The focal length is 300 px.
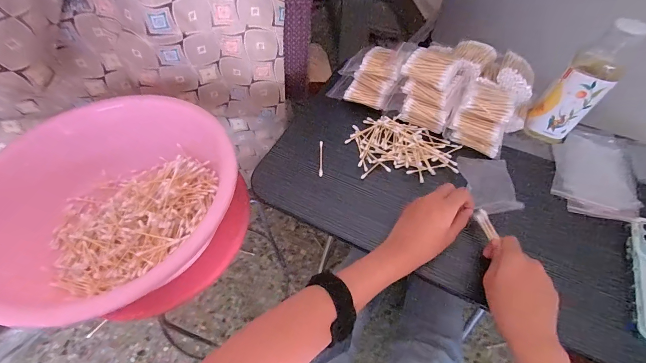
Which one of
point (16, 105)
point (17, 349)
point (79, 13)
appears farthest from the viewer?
point (17, 349)

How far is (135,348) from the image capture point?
2.469 ft

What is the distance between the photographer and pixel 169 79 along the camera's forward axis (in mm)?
543

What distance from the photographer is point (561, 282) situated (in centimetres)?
39.4

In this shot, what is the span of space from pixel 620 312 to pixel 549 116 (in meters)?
0.274

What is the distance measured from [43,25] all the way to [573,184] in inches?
32.29

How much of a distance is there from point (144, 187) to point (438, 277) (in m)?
0.466

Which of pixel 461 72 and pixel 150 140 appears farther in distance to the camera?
pixel 150 140

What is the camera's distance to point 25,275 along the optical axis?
387 millimetres

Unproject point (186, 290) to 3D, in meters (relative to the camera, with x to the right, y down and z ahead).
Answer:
(-0.194, 0.156, 0.424)

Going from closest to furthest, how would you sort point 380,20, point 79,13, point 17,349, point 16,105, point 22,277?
point 22,277 → point 79,13 → point 16,105 → point 17,349 → point 380,20

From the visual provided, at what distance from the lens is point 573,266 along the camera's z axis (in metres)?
0.392

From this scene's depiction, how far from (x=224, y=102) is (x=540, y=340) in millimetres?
626

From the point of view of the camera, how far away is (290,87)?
62.8cm

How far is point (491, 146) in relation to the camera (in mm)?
455

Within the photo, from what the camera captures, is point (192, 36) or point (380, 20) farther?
point (380, 20)

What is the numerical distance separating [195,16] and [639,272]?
2.313ft

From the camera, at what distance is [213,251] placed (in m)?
0.443

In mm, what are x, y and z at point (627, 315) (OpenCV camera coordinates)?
(350, 154, 342)

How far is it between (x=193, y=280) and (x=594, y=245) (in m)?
0.551

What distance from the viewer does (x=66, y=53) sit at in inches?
20.03

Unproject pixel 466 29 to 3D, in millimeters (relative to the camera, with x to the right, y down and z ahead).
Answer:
(492, -523, 1025)

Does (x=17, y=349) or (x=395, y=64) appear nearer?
(x=395, y=64)
